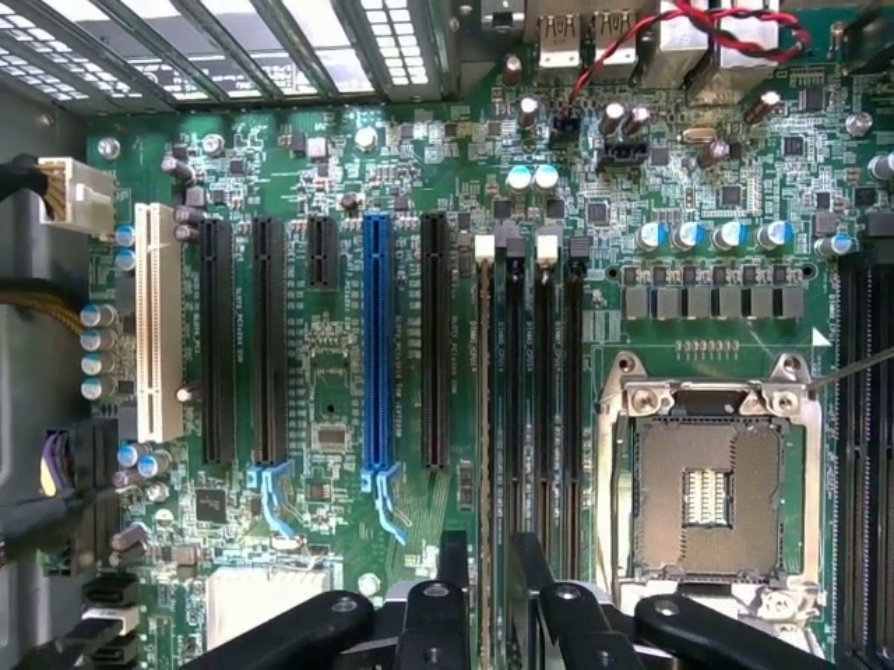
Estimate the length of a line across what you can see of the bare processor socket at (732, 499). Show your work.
Physical span ≈ 7.7 cm
Opposite edges: (597, 499), (820, 499)
Span in the image = 820 − 597 = 223 px
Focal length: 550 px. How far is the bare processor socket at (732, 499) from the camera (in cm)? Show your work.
Distance = focal length × physical span / span in the image = 550 × 7.7 / 223 = 19.0 cm
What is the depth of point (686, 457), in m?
0.192
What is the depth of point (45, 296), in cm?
19.3
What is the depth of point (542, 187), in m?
0.190
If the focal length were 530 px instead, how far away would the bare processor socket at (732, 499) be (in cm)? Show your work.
Distance = focal length × physical span / span in the image = 530 × 7.7 / 223 = 18.3 cm
